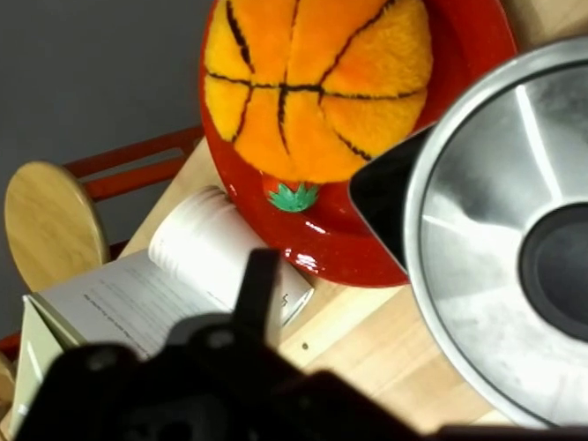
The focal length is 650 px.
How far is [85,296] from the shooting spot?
50.5cm

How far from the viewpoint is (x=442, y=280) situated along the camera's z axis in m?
0.204

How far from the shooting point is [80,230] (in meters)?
1.316

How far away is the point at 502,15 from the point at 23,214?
129.5 centimetres

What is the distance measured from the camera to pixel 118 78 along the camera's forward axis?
7.264 feet

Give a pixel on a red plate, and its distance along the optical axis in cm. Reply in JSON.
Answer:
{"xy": [470, 56], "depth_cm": 37.6}

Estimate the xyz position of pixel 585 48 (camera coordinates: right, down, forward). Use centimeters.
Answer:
(7.5, -4.4, 16.1)

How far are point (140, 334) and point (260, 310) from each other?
0.380 m

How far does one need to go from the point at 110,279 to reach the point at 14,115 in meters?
2.419

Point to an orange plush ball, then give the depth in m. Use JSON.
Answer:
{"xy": [324, 65], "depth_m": 0.346}

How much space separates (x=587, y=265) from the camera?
0.543ft

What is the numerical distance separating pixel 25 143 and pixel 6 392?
1.266m

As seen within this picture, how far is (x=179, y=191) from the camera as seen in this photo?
1.929ft

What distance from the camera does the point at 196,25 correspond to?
6.300 ft

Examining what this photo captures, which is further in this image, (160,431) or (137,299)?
(137,299)

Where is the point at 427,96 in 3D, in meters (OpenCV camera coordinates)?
(0.086, -0.080, 0.409)

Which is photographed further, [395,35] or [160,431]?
[395,35]

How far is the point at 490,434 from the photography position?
96mm

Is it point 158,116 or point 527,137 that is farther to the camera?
point 158,116
